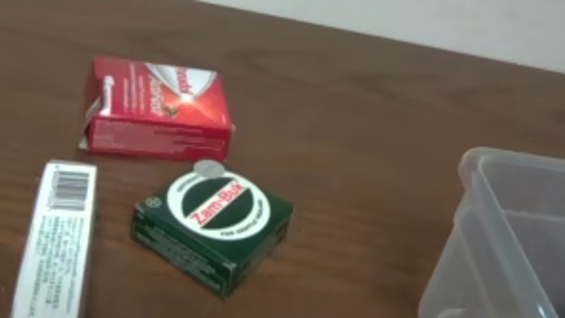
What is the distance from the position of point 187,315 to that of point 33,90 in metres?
0.208

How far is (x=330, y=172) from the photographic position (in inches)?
16.86

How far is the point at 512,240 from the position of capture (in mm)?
258

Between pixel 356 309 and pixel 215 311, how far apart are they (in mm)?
77

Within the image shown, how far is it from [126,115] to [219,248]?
110 millimetres

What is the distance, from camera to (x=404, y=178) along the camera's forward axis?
0.446 metres

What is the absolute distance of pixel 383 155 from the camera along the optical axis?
462 millimetres

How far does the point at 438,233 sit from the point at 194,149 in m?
0.166

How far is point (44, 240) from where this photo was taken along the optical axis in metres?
0.254

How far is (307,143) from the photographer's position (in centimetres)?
44.9

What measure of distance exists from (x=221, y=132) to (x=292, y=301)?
117 mm

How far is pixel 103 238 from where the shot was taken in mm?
332

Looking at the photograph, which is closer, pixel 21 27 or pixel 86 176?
pixel 86 176

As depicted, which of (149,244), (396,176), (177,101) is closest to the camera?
(149,244)

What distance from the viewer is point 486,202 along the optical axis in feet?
0.902

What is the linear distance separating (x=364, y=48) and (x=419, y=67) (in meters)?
0.057

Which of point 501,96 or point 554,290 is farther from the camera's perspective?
point 501,96

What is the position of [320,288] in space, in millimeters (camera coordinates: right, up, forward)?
(21, -70, 343)

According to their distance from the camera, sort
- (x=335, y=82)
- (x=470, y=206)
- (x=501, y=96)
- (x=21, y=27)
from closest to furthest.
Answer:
1. (x=470, y=206)
2. (x=21, y=27)
3. (x=335, y=82)
4. (x=501, y=96)

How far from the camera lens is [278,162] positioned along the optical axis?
42.4 centimetres

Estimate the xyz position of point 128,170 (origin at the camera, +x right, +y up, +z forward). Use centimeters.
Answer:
(-9.4, -0.6, 37.9)

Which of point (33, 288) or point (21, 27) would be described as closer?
point (33, 288)

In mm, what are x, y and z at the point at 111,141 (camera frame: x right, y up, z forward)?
(-105, 11, 378)
